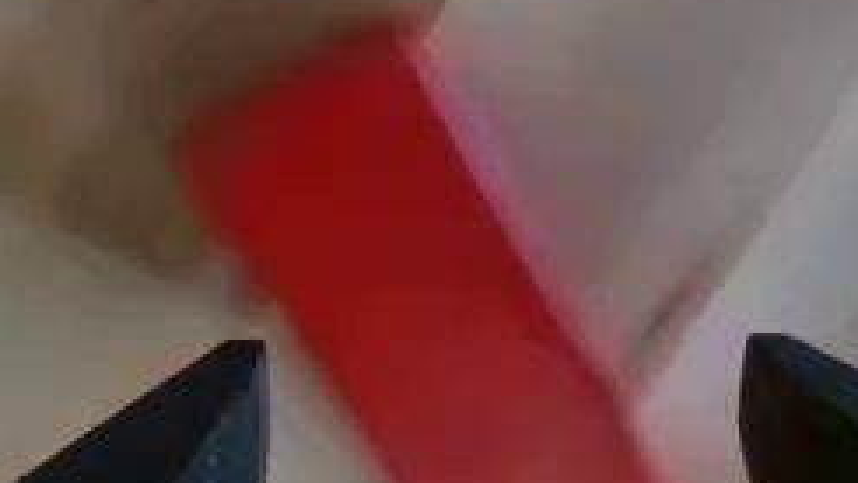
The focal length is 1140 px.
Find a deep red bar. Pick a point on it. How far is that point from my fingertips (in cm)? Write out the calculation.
Where the fingertips would meet: pixel (520, 382), depth ≈ 10.9 cm
Deep red bar: pixel (330, 166), depth ≈ 10.8 cm
Ahead = object depth - fingertip depth = 10.8 - 10.9 = -0.1 cm
Right of the fingertips ≈ -1.8 cm
Down from the fingertips ≈ -2.1 cm
Distance = √(ahead² + right² + down²) = √((-0.1)² + (-1.8)² + (-2.1)²) = 2.8 cm
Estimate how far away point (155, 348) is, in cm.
12.0
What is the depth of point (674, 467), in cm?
13.7
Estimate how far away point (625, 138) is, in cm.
12.4
